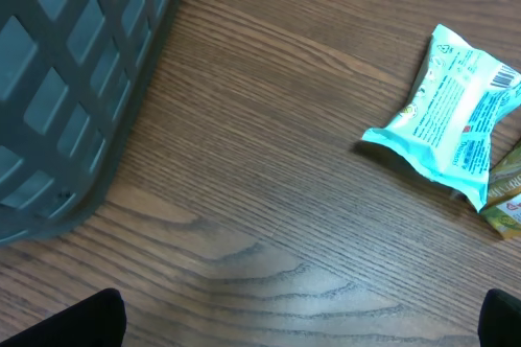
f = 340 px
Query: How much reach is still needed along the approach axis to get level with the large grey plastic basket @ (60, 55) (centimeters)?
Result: About 5.9 centimeters along the axis.
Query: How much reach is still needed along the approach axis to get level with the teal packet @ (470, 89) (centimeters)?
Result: About 16.8 centimeters along the axis.
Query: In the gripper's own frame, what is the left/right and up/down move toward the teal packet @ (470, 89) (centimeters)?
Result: The in-plane displacement from the gripper axis to the teal packet @ (470, 89) amounts to 12.0 centimeters to the right and 3.2 centimeters up.
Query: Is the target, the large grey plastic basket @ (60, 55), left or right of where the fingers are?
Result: Left, I think.
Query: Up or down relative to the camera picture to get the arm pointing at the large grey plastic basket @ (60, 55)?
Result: Up, as the camera sees it.
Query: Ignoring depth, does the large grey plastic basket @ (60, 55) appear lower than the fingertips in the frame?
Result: No.
